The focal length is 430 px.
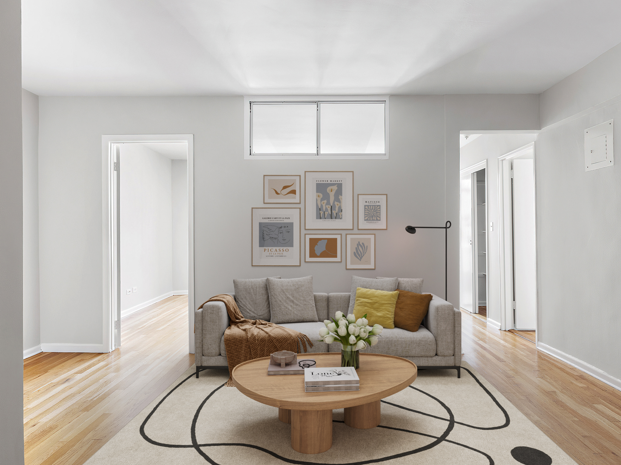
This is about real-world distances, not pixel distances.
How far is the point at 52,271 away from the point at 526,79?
5388mm

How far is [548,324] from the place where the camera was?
459 cm

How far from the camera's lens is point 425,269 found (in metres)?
4.74

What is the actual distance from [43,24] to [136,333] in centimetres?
382

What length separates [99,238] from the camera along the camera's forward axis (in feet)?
15.5

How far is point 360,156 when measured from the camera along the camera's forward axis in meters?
4.79

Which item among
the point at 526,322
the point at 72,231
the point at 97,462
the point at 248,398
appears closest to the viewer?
the point at 97,462

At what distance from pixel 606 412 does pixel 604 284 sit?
1.16 metres

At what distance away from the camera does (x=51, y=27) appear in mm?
3180

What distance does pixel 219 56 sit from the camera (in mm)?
3729

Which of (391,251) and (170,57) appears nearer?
(170,57)

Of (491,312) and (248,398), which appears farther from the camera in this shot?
(491,312)

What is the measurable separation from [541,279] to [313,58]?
339cm

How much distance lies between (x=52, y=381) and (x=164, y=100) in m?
3.04

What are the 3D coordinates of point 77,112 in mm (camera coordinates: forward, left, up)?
(4778, 2568, 1317)

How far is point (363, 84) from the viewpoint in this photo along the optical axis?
4.48 meters

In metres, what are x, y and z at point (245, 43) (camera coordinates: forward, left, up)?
(3.48, 0.52, 1.52)

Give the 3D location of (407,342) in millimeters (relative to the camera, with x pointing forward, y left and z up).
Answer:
(3767, -859, -972)

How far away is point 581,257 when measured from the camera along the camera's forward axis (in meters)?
4.03

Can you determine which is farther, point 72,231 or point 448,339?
point 72,231

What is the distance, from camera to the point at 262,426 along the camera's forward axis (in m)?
2.76

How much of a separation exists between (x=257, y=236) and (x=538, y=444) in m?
3.21

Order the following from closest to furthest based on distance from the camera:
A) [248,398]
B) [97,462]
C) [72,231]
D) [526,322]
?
[97,462]
[248,398]
[72,231]
[526,322]
